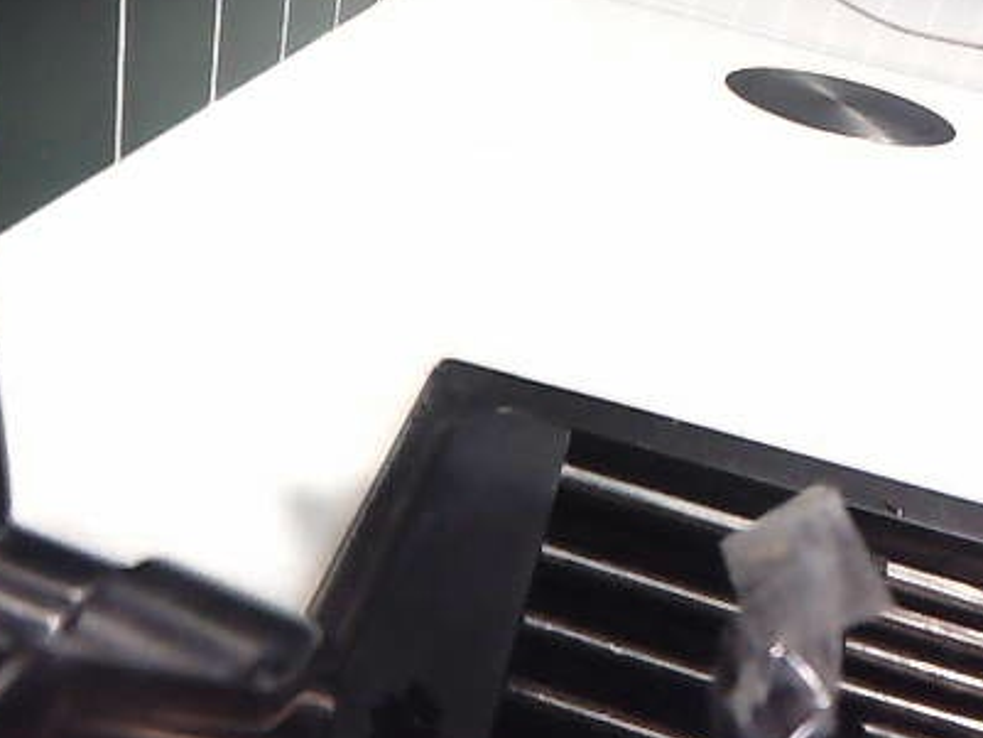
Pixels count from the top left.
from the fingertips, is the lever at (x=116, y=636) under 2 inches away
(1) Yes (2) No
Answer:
2
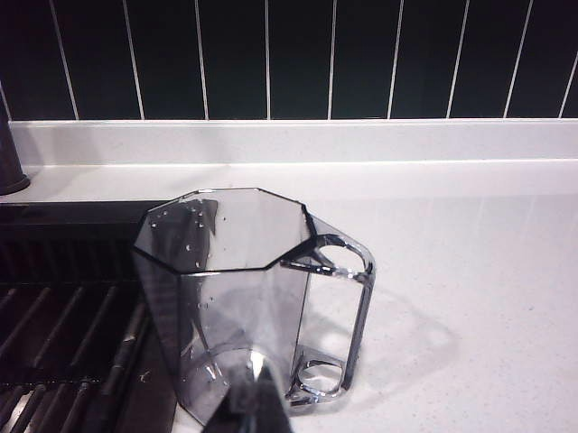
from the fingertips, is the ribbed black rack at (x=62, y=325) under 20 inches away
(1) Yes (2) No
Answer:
1
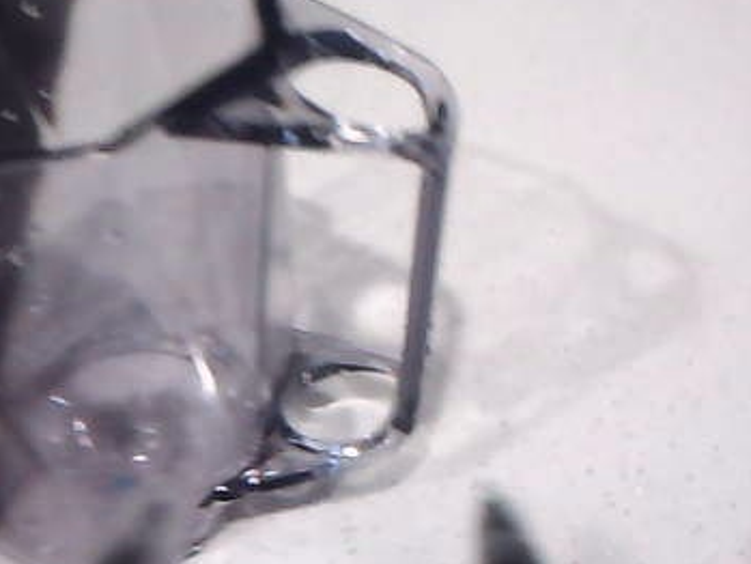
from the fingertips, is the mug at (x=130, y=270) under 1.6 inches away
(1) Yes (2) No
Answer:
2
